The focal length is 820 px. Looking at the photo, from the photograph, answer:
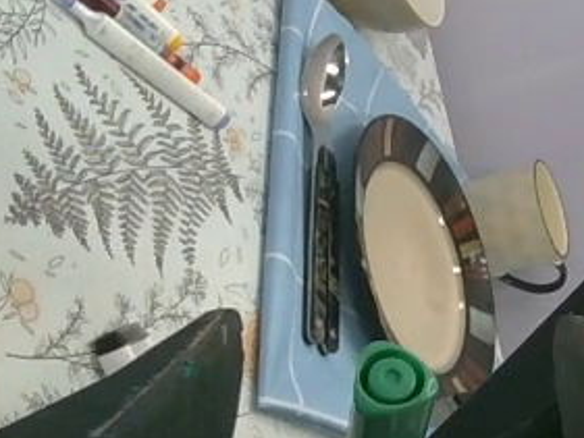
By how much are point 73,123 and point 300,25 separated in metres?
0.23

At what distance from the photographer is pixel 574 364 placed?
0.13 m

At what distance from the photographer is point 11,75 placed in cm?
34.6

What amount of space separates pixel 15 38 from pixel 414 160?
0.34 metres

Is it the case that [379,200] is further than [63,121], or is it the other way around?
[379,200]

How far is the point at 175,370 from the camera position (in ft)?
0.38

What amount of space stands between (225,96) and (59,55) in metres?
0.12

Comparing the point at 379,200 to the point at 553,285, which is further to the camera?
the point at 553,285

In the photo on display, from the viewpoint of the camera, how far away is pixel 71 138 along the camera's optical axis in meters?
0.36

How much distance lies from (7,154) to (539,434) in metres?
0.24

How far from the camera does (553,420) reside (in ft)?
0.60

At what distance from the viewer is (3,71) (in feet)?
1.13

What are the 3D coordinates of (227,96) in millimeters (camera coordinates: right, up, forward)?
(-35, 69, 473)

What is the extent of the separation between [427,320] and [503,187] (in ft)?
0.51

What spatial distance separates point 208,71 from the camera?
464mm

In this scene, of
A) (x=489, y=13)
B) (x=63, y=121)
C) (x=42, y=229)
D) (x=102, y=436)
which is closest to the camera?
(x=102, y=436)

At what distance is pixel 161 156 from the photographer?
1.345ft

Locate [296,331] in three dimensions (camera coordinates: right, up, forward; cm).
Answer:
(0.3, -6.3, 45.8)

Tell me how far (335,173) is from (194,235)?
0.469ft

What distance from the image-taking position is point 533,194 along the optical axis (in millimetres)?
657

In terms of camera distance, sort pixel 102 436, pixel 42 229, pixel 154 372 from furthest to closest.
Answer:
pixel 42 229
pixel 154 372
pixel 102 436

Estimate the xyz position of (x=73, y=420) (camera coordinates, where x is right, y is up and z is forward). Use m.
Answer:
(-0.025, -0.023, 0.098)

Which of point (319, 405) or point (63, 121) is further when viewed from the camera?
point (319, 405)
